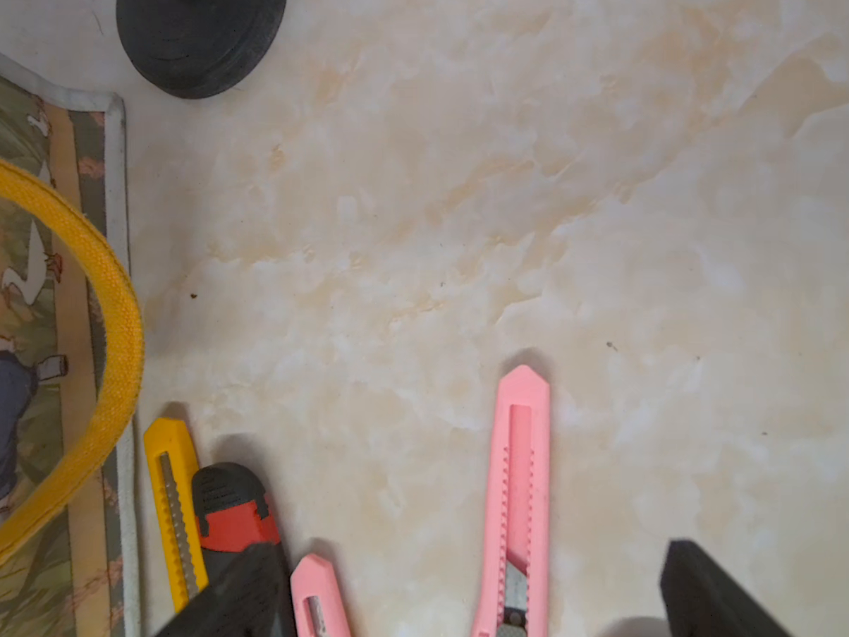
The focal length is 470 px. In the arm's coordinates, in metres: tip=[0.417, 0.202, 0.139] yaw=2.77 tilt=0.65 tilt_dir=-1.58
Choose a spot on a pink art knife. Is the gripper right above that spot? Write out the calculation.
Pink art knife: at (515, 487)
Going straight down, the gripper lands at: (540, 472)
Gap right in the picture ≈ -0.011 m
Gap up in the picture ≈ -0.008 m
Picture right, in the arm's axes = (cos(yaw), sin(yaw)) = (cos(2.77), sin(2.77)) = (-0.932, 0.363)
Picture up, in the arm's axes = (-sin(yaw), cos(yaw)) = (-0.363, -0.932)
Move = gap right · picture right + gap up · picture up = -0.011 · (-0.932, 0.363) + (-0.008) · (-0.363, -0.932) = (0.013, 0.003) m
Goal = tip + move = (0.417, 0.202) + (0.013, 0.003) = (0.430, 0.205) m
Distance to move = √(0.013² + 0.003²) = 0.013 m
Lined up (within 0.02 m)? 0.013 < 0.02, so yes
